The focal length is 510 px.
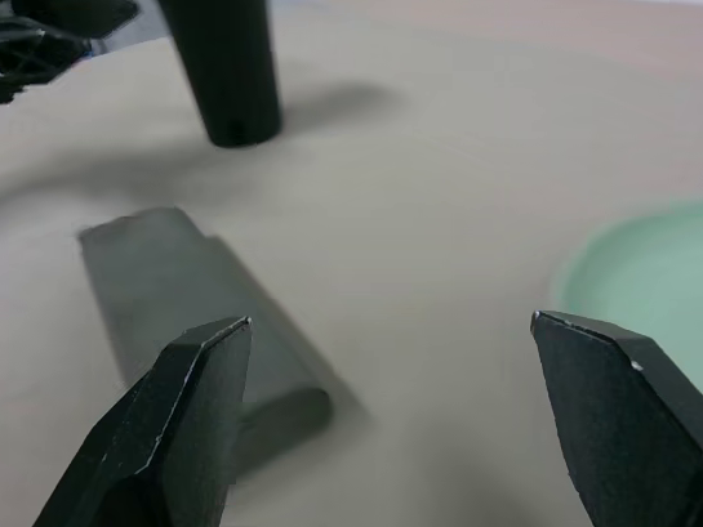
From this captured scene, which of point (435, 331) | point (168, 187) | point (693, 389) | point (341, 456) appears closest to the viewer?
point (693, 389)

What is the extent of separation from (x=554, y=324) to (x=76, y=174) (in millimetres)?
374

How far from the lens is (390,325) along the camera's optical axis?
213 mm

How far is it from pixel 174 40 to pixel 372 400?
0.839 feet

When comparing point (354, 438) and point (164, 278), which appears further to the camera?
point (164, 278)

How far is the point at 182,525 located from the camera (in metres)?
0.064

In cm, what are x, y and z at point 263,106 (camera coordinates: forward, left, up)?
(35.2, 6.1, 10.9)

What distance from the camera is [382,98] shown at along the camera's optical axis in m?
0.410

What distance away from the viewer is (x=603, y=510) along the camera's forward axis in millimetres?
77

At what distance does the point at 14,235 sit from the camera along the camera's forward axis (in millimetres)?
313

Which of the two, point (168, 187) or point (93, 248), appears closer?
point (93, 248)

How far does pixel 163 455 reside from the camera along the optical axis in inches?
2.36

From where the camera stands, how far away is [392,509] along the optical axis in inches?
5.88

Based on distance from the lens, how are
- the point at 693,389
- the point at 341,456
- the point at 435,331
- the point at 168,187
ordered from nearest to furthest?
the point at 693,389, the point at 341,456, the point at 435,331, the point at 168,187

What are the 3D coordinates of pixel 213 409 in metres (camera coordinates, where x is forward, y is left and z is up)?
(0.077, 0.021, -0.023)

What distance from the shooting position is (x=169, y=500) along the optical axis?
2.38 inches

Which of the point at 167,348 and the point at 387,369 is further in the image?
the point at 387,369

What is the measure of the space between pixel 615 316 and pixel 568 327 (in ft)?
0.410

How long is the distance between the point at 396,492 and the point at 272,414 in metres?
0.046

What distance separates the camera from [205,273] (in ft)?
0.723

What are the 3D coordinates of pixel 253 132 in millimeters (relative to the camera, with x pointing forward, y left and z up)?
(358, 69, 92)

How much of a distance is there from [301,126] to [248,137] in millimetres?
47

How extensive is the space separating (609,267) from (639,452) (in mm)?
167
